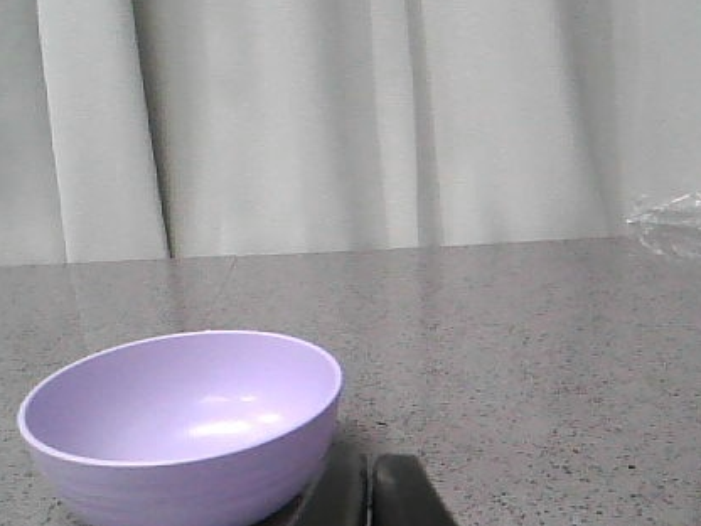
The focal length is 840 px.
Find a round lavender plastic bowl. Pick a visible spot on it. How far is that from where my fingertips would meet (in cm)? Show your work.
Where the fingertips would meet: pixel (372, 517), depth: about 12.0 cm
Round lavender plastic bowl: pixel (182, 429), depth: about 40.5 cm
Forward = object depth - fingertip depth = 40.5 - 12.0 = 28.5 cm
Right of the fingertips: about -9.1 cm
Down from the fingertips: about 2.8 cm
Straight-line distance = sqrt(forward^2 + right^2 + down^2) = sqrt(28.5^2 + (-9.1)^2 + 2.8^2) = 30.0 cm
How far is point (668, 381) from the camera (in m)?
0.479
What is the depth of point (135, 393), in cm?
40.1
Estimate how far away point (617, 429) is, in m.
0.429
